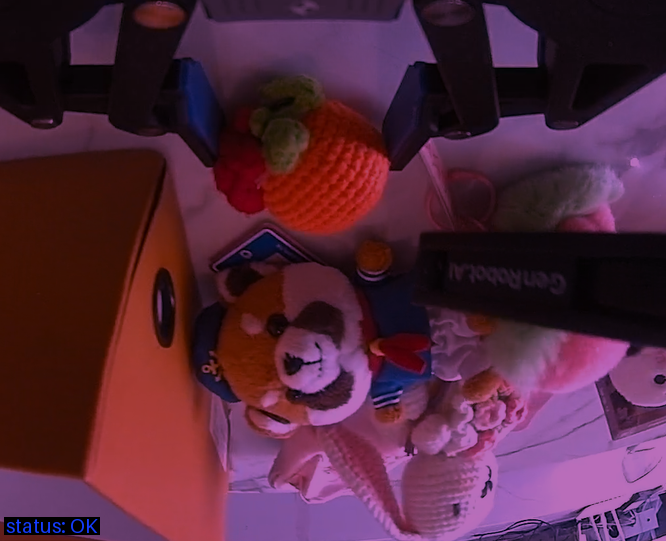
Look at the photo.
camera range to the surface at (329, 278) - 20.1 centimeters
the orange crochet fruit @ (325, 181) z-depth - 12.1 centimeters
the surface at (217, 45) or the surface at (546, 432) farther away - The surface at (546, 432)
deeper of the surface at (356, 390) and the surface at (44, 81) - The surface at (356, 390)
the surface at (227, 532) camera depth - 133.6 centimeters
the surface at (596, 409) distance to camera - 39.7 centimeters
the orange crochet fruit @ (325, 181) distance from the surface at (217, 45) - 6.4 centimeters
